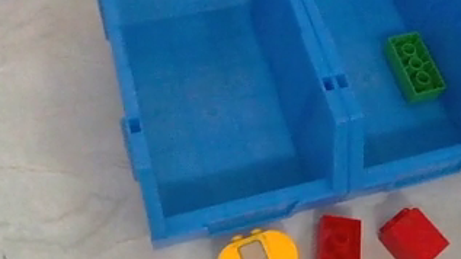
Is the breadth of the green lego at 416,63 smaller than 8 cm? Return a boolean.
true
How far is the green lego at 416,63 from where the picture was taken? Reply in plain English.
That's 54.1 cm.
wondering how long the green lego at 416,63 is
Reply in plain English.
About 7.1 cm, I think.
